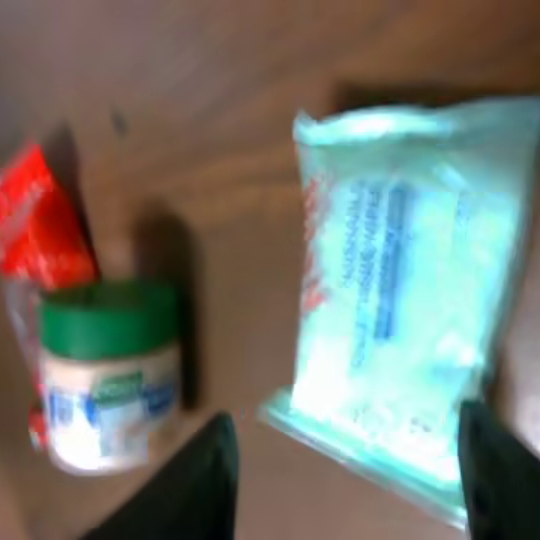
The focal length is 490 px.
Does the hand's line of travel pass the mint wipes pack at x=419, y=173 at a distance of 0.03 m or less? No
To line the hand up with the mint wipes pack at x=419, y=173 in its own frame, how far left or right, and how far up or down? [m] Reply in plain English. Move the gripper 0.026 m right and 0.034 m up.
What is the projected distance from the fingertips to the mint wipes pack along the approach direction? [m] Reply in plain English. The mint wipes pack: 0.082 m.
